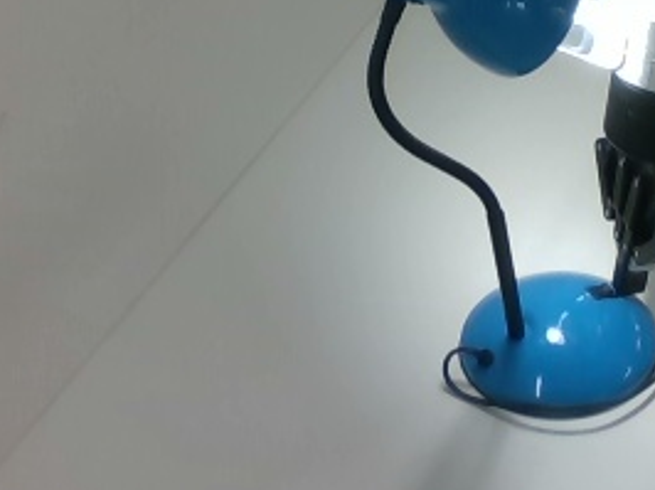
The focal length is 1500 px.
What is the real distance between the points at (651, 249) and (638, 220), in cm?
3.3
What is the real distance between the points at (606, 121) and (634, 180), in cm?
4.4
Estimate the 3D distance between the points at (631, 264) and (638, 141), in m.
0.12
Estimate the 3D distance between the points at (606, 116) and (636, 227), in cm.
8.3
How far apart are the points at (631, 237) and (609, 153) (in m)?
0.07
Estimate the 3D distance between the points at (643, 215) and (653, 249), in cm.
2.6
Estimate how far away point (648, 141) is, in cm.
94.4
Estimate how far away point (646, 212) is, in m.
0.99
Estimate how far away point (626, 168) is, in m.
1.00
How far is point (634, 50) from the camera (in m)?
0.91
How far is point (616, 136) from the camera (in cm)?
95.8
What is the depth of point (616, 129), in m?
0.96
